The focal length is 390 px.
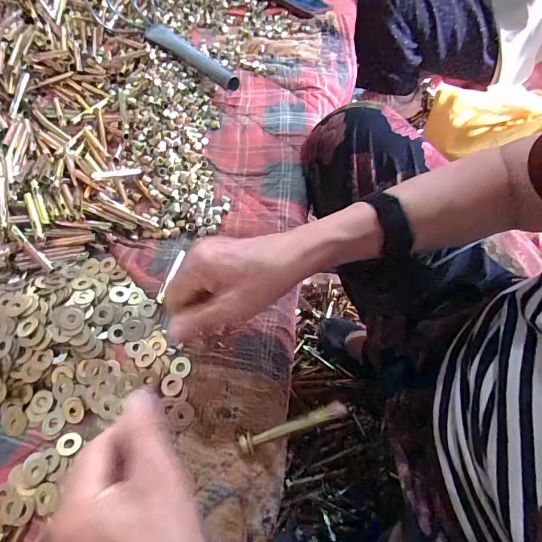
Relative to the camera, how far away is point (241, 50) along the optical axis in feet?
1.99

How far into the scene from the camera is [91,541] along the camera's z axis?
0.652 feet

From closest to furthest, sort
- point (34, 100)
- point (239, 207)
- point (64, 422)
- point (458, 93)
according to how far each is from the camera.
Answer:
point (64, 422), point (239, 207), point (34, 100), point (458, 93)

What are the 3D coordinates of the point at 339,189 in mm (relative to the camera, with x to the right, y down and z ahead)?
(77, -94, 438)

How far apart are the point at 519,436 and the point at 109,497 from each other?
0.28 metres

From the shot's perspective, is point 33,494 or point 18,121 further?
point 18,121

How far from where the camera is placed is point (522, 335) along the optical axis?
0.32 metres

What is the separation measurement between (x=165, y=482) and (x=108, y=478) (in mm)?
32

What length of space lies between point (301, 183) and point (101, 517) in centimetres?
37.5

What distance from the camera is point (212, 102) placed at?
540 millimetres

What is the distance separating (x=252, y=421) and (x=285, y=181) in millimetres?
271

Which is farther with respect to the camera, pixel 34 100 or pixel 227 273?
pixel 34 100

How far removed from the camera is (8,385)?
33.9 centimetres

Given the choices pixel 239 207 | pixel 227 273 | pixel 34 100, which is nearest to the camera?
pixel 227 273

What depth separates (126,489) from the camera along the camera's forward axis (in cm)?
21.7

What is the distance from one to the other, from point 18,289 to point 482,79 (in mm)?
1034

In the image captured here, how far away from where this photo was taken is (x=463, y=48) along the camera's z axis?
82.3 cm

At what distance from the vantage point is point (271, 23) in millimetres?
641

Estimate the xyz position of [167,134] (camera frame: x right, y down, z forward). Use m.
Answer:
(-0.137, -0.179, 0.487)

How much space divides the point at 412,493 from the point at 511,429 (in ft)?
0.39

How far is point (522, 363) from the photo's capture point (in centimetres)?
31.6

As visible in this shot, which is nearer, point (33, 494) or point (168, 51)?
point (33, 494)

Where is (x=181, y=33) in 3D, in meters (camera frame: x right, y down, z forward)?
(-0.154, -0.407, 0.624)
